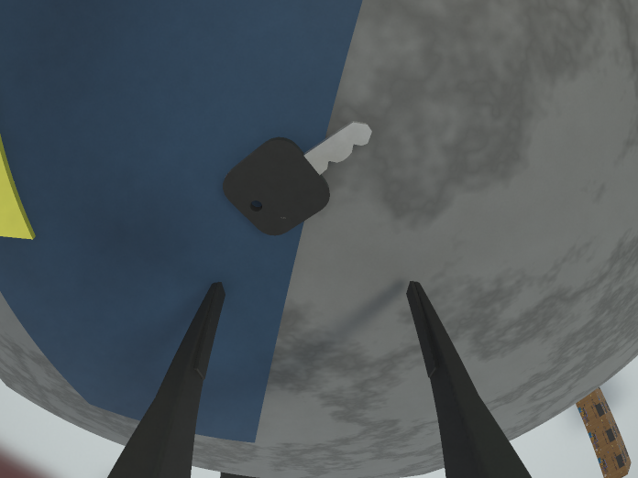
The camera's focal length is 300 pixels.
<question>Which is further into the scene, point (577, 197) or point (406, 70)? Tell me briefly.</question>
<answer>Point (577, 197), by depth.</answer>
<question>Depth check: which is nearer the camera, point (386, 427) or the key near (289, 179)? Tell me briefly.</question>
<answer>Closer: the key near (289, 179)</answer>
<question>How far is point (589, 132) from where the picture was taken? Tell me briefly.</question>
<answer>That's 0.078 m.</answer>
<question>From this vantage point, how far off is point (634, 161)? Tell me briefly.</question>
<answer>That's 0.084 m.</answer>
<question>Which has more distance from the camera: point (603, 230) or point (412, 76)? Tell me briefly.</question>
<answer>Point (603, 230) is further away.</answer>
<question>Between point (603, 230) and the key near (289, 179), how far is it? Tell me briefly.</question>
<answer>About 0.169 m.</answer>
